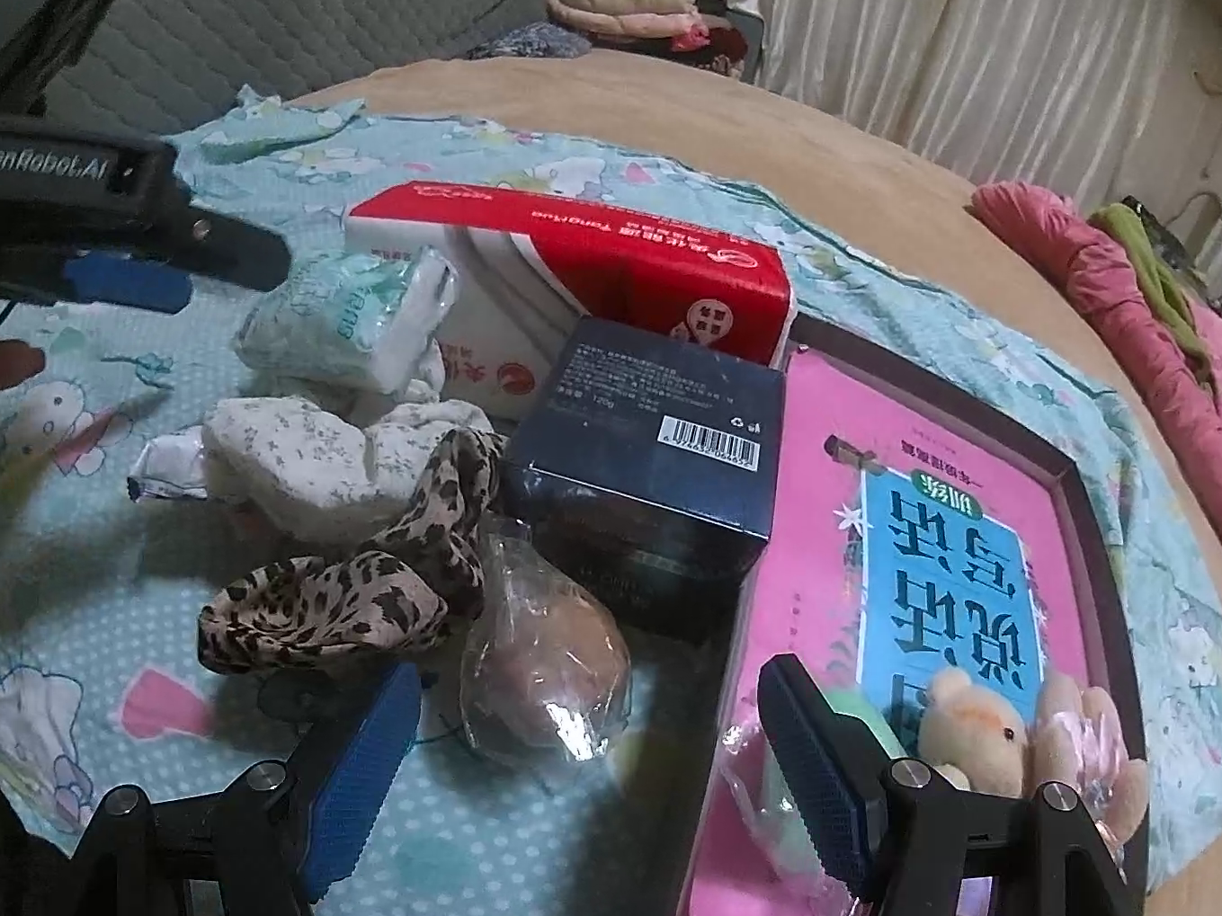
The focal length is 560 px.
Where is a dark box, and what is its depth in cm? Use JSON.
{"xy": [641, 469], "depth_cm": 14.3}
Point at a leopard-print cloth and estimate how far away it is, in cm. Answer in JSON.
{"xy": [301, 611], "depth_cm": 11.7}
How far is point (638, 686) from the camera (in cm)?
17.5
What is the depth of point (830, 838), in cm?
7.3
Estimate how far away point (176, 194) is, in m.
0.082
